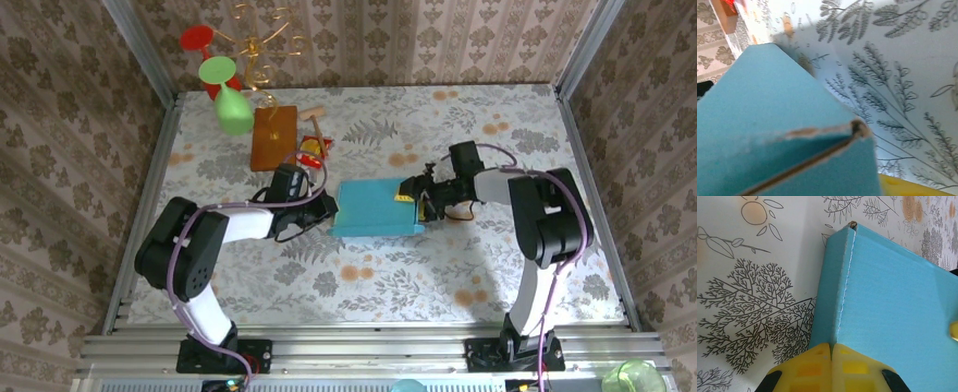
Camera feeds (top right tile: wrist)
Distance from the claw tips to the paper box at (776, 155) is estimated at 2.0 in.
